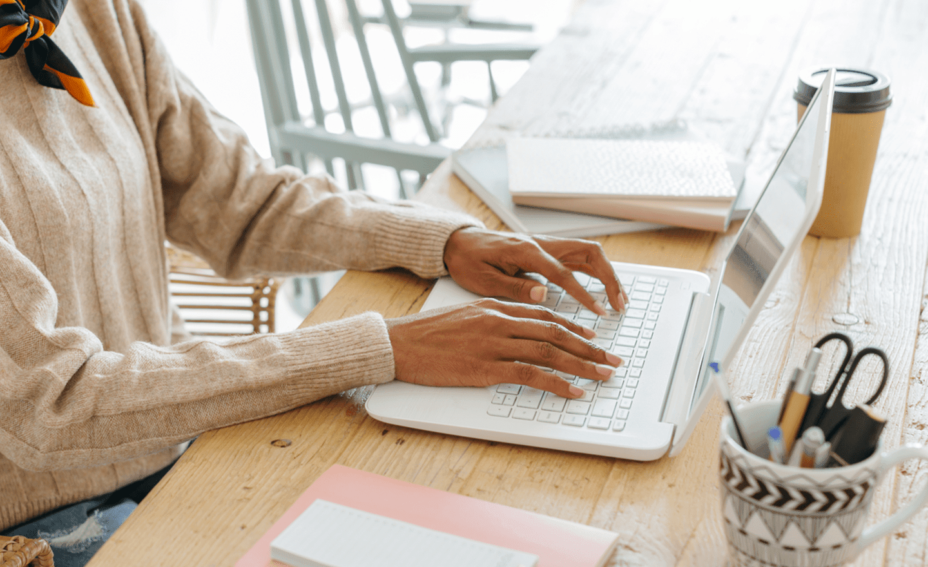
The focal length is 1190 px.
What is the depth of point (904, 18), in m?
1.885
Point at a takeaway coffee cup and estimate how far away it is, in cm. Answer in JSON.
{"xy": [848, 145], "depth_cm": 124.7}
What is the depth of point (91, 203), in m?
1.225
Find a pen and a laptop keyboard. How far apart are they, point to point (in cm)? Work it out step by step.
Pen: pixel (798, 400), depth ≈ 83.1 cm
Laptop keyboard: pixel (609, 337), depth ≈ 112.6 cm
Gap in the image plane ≈ 10.0 cm
Depth gap = 112.6 − 83.1 = 29.5 cm
Straight-line distance = √(gap in the image plane² + depth gap²) = √(10.0² + 29.5²) = 31.1 cm
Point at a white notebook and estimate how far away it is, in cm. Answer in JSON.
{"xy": [619, 169], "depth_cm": 138.9}
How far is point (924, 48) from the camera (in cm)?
177.6
